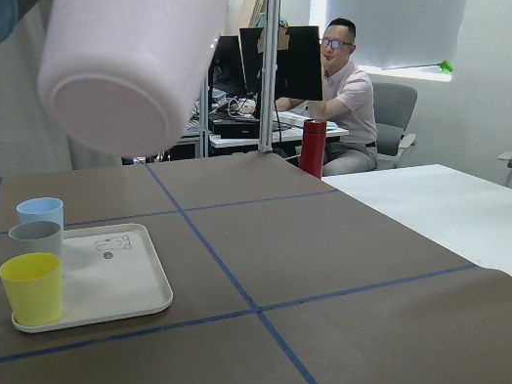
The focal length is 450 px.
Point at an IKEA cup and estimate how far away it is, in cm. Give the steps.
Position in the image: (39, 280)
Edge pixels: (29, 253), (32, 325)
Size in the image = sqrt((32 - 29)^2 + (325 - 253)^2) = 72 px
Actual size ≈ 9.7 cm
Distance = focal length * actual size / size in the image = 450 * 9.7 / 72 = 60.6 cm
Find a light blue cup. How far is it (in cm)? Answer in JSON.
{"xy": [35, 209], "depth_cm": 80.0}
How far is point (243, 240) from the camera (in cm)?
85.1
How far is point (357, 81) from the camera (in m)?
2.410
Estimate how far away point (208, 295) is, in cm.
67.7
